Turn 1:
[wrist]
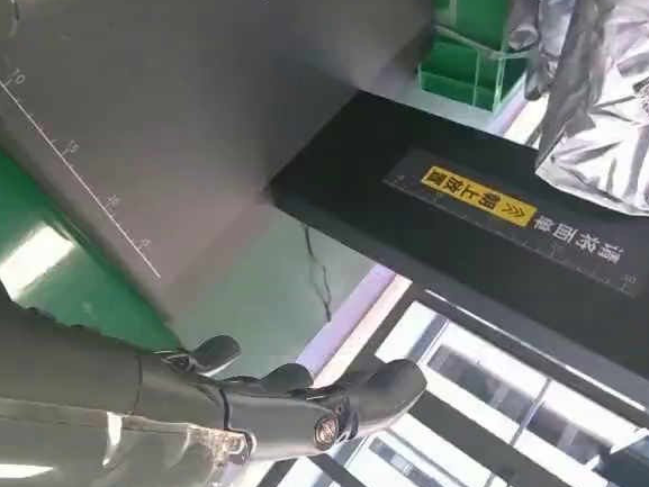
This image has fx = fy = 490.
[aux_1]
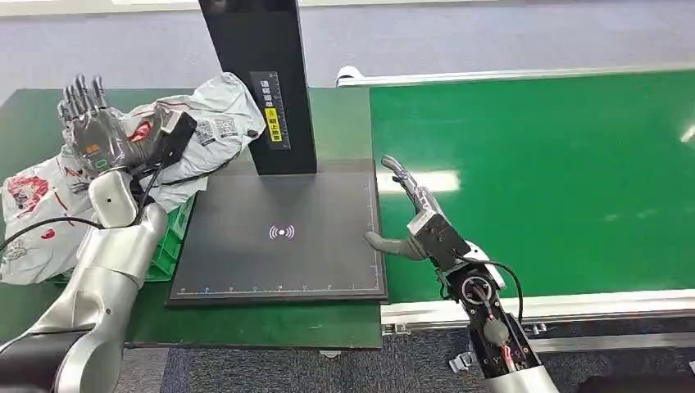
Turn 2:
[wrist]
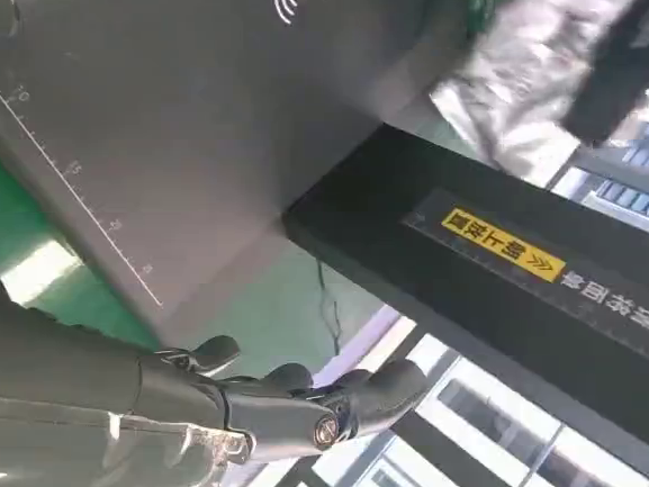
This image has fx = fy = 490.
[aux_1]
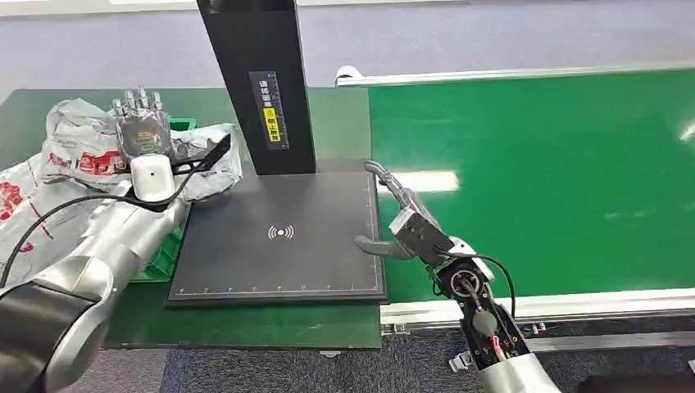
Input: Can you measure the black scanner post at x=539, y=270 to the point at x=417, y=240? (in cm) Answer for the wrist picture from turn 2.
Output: Approximately 8.7cm
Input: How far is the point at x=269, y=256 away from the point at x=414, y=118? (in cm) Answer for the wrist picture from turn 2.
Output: Approximately 21.0cm
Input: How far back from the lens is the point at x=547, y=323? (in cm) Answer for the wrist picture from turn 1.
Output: Approximately 32.3cm
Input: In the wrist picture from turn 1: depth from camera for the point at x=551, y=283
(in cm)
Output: Approximately 33.7cm
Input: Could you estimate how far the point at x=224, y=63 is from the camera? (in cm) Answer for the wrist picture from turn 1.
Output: Approximately 33.0cm
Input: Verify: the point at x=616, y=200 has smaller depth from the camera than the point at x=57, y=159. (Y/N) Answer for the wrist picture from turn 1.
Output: N
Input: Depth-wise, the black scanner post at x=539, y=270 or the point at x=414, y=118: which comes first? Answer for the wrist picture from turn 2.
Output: The black scanner post at x=539, y=270
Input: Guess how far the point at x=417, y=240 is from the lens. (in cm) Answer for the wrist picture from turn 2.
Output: Approximately 38.0cm
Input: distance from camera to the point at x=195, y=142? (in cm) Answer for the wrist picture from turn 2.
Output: Approximately 31.3cm
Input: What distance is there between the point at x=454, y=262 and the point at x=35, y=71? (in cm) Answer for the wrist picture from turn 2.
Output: Approximately 28.6cm
